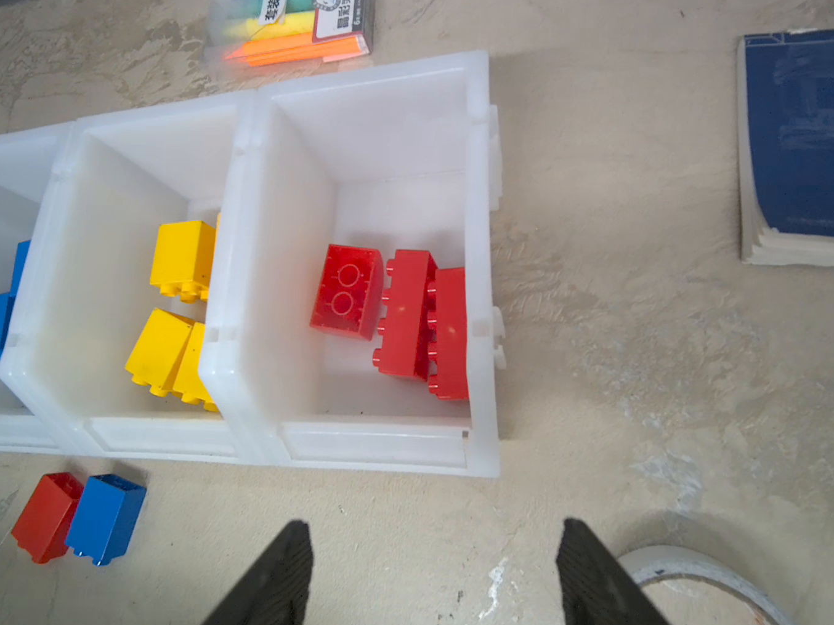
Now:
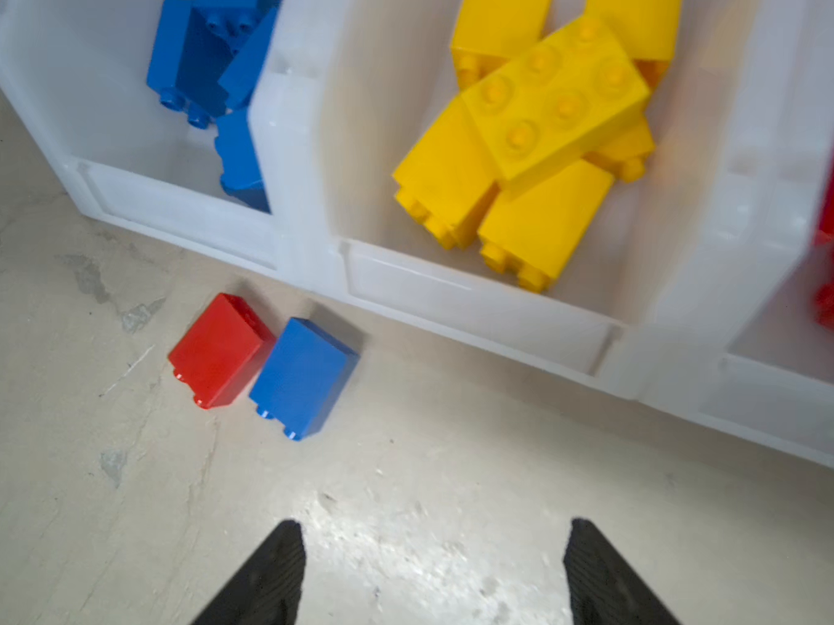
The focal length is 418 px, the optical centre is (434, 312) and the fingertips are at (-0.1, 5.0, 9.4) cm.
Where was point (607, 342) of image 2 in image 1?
[234, 435]
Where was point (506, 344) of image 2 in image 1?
[207, 454]
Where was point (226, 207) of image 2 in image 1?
[24, 419]
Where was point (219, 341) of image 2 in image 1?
[44, 510]
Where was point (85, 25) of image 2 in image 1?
out of view
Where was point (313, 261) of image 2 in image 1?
[72, 438]
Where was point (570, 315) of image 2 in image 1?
[214, 425]
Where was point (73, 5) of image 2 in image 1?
out of view
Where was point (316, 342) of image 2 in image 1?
[106, 489]
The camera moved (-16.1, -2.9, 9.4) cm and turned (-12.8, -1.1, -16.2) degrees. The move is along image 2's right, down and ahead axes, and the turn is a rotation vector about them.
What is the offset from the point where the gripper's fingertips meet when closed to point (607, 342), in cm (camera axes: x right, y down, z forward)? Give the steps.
Same point in image 1: (234, 435)
Lens distortion: small
With the camera's turn undone = (234, 435) rotated by (12.8, 1.1, 16.2) degrees = (236, 282)
Disparity in x = 236 - 607 = -371 px
Pixels from centre = 236 - 434 = -198 px
Depth = (focal length × move right - pixels from centre × move ahead) / disparity = (418 × (-16.1) - (-198) × 9.4) / (-371) = (-6729.8 - (-1861.2)) / (-371) = -4868.6 / (-371) = 13.1 cm
Right of the camera = (x - centre x) × depth / focal length = (607 - 434) × 13.1 / 418 = 5.4 cm
Down from the camera = (y - centre y) × depth / focal length = (342 - 312) × 13.1 / 418 = 0.9 cm
From the fingertips = (right, down, depth) - fingertips = (5.4, 0.9, 13.1) - (-0.1, 5.0, 9.4) = (5.5, -4.1, 3.7) cm
Would the fingertips close on that exact spot? no
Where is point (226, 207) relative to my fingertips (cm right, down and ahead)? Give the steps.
Same point in image 1: (24, 419)
Lens distortion: small
With the camera's turn undone = (24, 419) rotated by (12.8, 1.1, 16.2) degrees = (40, 210)
Disparity in x = 40 - 226 = -186 px
Pixels from centre = 40 - 434 = -394 px
Depth = (focal length × move right - pixels from centre × move ahead) / disparity = (418 × (-16.1) - (-394) × 9.4) / (-186) = (-6729.8 - (-3703.6)) / (-186) = -3026.2 / (-186) = 16.3 cm
Right of the camera ≈ -8.1 cm
Down from the camera ≈ -3.8 cm
From the fingertips = (right, down, depth) - fingertips = (-8.1, -3.8, 16.3) - (-0.1, 5.0, 9.4) = (-8.0, -8.8, 6.9) cm
Would the fingertips close on that exact spot? no
